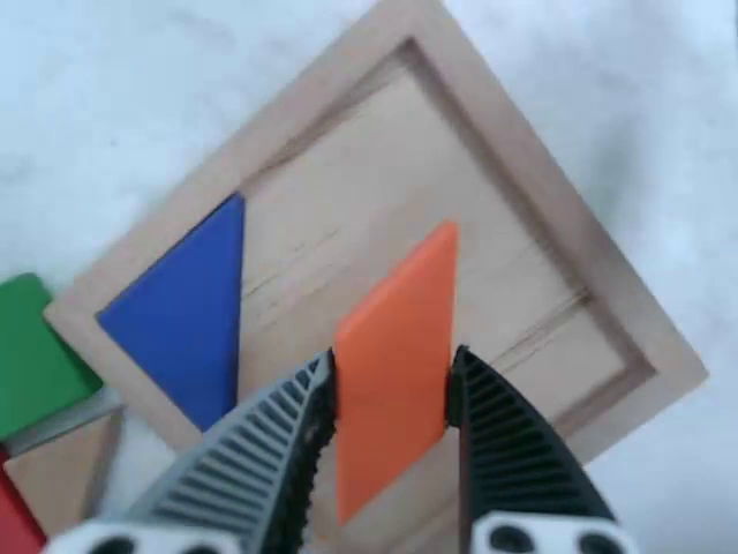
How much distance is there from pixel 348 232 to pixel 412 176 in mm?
21

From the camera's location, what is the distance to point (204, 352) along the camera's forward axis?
0.132m

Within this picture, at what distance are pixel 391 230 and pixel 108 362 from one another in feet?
0.263

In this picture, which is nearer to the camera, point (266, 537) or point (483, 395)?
point (266, 537)

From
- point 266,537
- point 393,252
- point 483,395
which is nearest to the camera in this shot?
point 266,537

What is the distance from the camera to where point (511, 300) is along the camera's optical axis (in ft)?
0.435

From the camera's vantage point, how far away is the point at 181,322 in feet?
0.429

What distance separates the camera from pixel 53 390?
0.134 metres

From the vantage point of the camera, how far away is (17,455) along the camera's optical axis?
0.461 feet

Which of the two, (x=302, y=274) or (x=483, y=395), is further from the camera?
(x=302, y=274)

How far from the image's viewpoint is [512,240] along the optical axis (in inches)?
5.08

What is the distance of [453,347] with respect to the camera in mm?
136

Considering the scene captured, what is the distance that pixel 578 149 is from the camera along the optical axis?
0.413 ft

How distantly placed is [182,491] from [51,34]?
0.112 metres

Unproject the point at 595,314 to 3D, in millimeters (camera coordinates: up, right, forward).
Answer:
(-9, 57, 133)

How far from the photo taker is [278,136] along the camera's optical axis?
0.123 m

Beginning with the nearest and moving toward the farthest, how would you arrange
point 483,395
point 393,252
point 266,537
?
point 266,537, point 483,395, point 393,252

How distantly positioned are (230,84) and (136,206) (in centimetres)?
3.9

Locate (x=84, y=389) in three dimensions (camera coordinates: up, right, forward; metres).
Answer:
(-0.029, -0.073, 0.134)

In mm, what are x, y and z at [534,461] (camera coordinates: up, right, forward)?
(-32, 28, 90)

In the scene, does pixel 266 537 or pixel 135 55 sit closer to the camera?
pixel 266 537

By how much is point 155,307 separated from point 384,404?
62mm

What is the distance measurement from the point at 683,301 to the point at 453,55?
0.276ft
